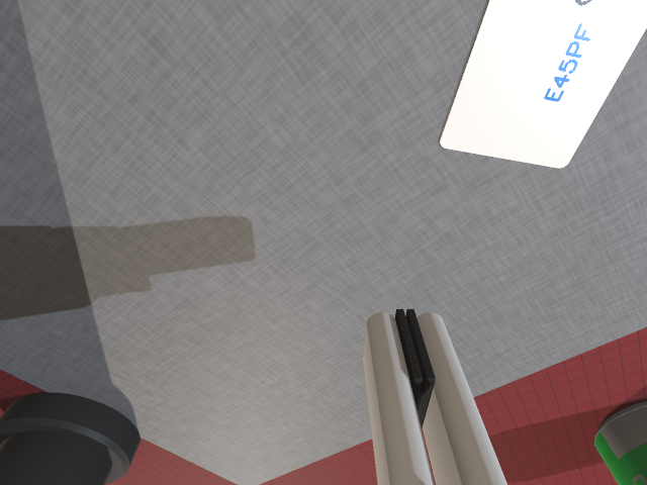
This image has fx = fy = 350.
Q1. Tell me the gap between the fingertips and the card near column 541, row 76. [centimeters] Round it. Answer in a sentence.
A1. The card near column 541, row 76 lies roughly 10 cm from the fingertips.

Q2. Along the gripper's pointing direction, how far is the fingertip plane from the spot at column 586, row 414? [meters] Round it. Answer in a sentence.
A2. In the pointing direction, the distance still to close between the jaws and the spot at column 586, row 414 is 0.07 m.

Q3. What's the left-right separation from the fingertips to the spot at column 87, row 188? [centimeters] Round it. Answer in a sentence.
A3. I need to move sideways to line up with the spot at column 87, row 188, and the move is 12 cm to the left.

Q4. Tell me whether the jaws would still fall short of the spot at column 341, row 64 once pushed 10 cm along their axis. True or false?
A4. False.

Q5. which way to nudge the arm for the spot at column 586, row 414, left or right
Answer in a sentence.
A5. The spot at column 586, row 414 is positioned to the gripper's right.

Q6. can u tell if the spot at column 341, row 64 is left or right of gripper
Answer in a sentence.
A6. The spot at column 341, row 64 lies to the gripper's left.

